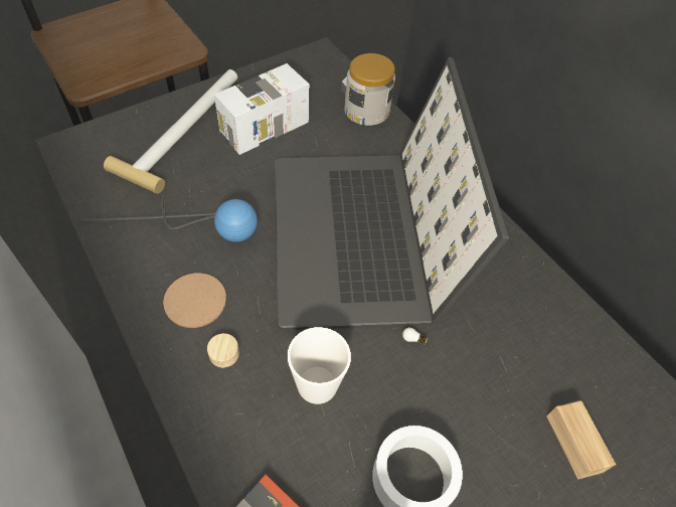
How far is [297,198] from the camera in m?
0.953

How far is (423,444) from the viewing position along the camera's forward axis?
0.719 m

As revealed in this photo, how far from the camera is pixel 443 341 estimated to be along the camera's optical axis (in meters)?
0.828

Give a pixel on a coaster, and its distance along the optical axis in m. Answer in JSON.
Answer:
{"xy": [194, 300], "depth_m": 0.839}

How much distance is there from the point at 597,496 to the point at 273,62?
3.095 ft

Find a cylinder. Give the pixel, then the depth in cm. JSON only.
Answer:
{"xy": [222, 350], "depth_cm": 77.6}

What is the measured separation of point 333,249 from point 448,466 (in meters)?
0.357

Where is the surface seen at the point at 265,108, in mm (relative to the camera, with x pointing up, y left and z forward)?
(250, 126, 979)

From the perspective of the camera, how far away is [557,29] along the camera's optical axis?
3.386ft

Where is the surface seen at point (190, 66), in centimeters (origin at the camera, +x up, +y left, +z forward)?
(56.1, 44.3, 169.7)

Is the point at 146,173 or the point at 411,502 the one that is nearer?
the point at 411,502

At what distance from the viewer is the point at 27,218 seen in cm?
188.3

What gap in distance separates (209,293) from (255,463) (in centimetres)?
25.9

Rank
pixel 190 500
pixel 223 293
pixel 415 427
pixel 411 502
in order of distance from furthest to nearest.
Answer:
pixel 190 500, pixel 223 293, pixel 415 427, pixel 411 502

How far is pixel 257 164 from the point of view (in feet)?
3.312

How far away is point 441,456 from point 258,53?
2128mm

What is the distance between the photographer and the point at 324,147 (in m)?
1.043

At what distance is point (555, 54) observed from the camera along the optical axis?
1058 millimetres

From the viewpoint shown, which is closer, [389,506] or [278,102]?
[389,506]

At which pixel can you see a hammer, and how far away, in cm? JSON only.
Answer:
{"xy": [167, 141], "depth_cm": 100.1}
